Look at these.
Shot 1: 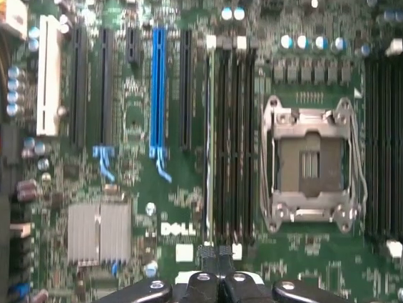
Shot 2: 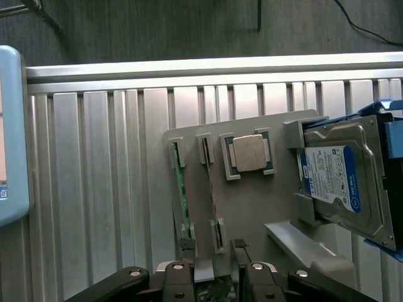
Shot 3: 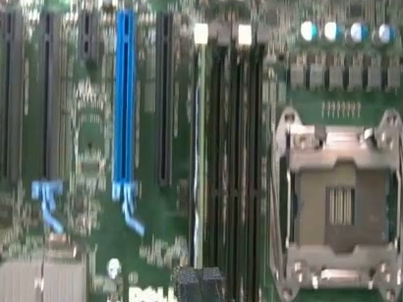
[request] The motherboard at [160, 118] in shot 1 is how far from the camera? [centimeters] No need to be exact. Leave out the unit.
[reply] 21
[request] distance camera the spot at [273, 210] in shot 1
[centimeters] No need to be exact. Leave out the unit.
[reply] 21
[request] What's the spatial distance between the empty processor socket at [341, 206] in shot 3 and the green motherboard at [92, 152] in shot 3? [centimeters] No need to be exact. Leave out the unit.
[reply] 14
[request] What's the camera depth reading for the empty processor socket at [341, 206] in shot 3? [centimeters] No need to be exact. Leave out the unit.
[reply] 21
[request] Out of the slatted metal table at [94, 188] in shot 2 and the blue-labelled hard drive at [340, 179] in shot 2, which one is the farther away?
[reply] slatted metal table
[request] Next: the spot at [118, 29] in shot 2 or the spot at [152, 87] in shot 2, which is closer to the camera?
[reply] spot at [152, 87] in shot 2
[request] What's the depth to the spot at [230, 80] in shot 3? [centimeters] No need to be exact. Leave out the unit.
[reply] 20
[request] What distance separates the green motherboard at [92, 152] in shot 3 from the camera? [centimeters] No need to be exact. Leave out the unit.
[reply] 21
